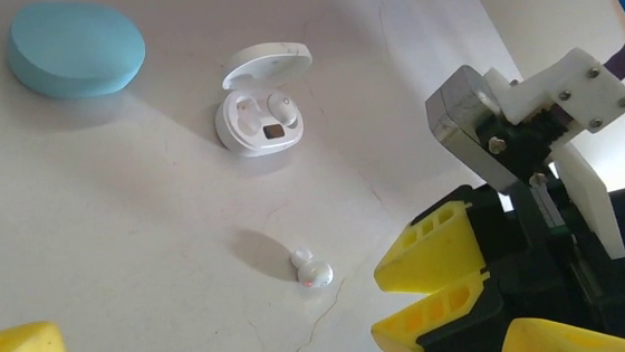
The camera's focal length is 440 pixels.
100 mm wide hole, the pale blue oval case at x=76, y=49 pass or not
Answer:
Yes
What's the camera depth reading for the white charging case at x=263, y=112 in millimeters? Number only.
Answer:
263
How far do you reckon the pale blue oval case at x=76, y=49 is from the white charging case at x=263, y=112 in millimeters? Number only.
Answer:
108
